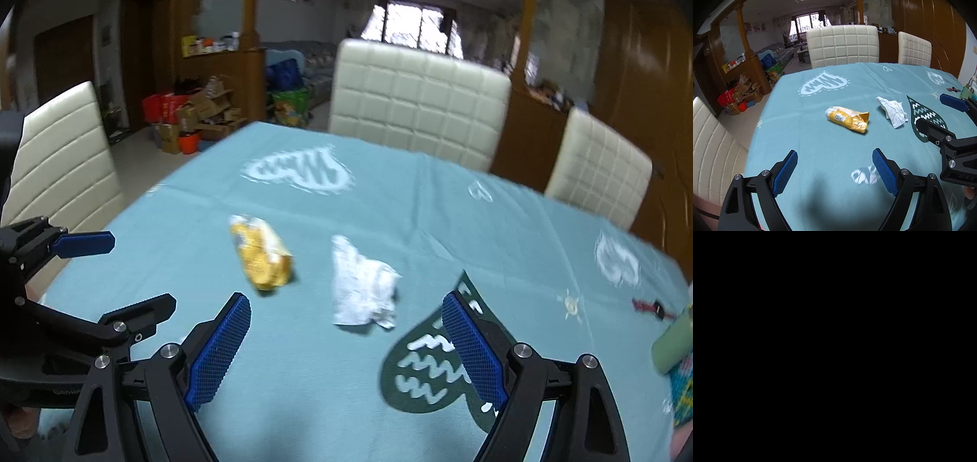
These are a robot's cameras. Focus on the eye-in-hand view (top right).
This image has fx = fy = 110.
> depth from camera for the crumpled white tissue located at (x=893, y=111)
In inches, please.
8.0
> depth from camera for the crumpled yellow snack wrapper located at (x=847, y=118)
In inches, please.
8.2
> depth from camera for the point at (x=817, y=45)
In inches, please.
17.9
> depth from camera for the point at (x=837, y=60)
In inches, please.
20.7
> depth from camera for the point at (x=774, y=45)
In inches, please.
125.5
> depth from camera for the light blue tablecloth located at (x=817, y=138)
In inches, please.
8.2
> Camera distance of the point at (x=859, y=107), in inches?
10.0
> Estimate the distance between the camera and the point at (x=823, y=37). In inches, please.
17.0
